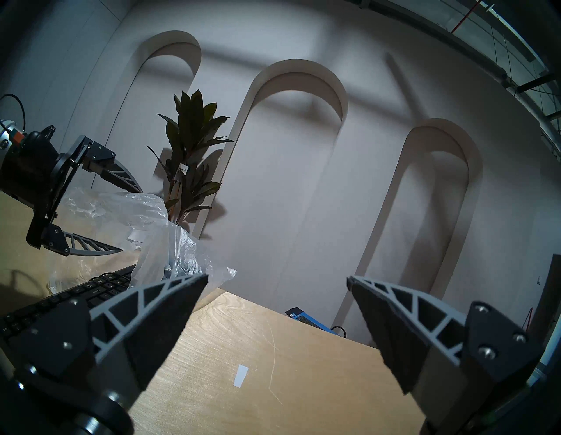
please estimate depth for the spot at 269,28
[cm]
159.6 centimeters

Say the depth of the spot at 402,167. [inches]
68.4 inches

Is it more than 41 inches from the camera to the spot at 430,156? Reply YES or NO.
YES

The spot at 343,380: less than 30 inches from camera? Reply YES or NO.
YES

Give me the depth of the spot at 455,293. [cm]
153.1 centimeters

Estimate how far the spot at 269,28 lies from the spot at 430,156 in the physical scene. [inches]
70.2 inches

